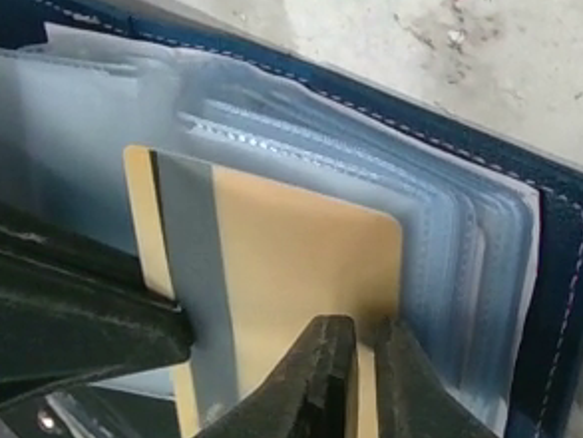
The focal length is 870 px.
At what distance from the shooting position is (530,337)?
0.447 ft

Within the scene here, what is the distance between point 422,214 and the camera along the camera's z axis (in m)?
0.135

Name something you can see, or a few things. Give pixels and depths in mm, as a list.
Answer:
- pocket (446, 255): 136 mm

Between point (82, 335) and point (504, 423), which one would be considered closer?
point (504, 423)

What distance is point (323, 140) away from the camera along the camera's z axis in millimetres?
141

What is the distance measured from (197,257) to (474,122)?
6.3 cm

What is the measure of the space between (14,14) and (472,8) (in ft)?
0.404

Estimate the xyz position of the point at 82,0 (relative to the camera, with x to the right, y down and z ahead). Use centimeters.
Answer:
(-4.3, -4.6, 18.7)

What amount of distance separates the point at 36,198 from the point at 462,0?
106 mm

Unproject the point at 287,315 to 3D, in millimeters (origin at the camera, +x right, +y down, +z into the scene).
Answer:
(0, 18, 164)

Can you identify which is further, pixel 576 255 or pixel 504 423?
pixel 504 423

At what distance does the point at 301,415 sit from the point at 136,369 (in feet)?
0.298

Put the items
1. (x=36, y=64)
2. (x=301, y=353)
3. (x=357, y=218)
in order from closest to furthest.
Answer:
1. (x=301, y=353)
2. (x=357, y=218)
3. (x=36, y=64)

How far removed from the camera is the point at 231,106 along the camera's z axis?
150 mm

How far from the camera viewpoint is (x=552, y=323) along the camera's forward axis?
0.433ft

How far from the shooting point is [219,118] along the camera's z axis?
0.151 metres

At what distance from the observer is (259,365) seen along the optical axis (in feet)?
0.575

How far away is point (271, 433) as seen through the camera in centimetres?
9.3
